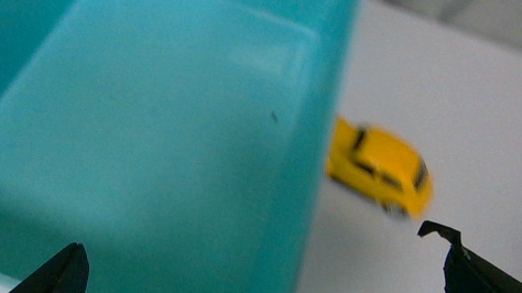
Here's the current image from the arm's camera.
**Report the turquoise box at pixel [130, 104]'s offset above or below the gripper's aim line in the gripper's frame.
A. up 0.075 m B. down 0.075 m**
B. down 0.075 m

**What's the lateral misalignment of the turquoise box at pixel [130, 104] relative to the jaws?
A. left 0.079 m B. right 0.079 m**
A. left 0.079 m

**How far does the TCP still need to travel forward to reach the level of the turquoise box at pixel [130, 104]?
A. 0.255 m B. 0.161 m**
A. 0.255 m

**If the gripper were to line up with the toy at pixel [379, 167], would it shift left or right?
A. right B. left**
A. right

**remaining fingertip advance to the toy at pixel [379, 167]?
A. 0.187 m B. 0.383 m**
A. 0.187 m

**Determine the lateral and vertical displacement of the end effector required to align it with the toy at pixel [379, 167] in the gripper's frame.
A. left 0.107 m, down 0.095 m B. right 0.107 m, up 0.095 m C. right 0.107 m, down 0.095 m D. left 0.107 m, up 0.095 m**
C. right 0.107 m, down 0.095 m

